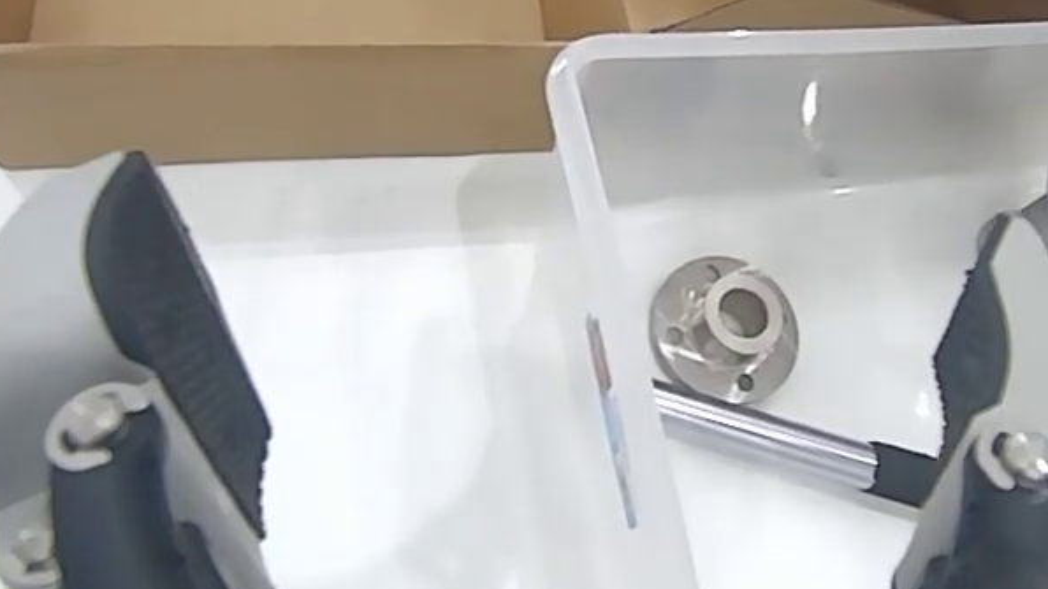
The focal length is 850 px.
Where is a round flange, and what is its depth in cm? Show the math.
Position in the image: (727, 336)
Endpoints: (656, 295), (793, 364)
Size in pixels = sqrt((793 - 656)^2 + (364 - 295)^2) = 153 px
Physical size ≈ 5.6 cm
Depth = focal length * physical size / size in pixels = 850 * 5.6 / 153 = 31.1 cm
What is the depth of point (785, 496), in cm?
30.2
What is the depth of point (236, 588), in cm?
8.6
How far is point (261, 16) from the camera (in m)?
0.35
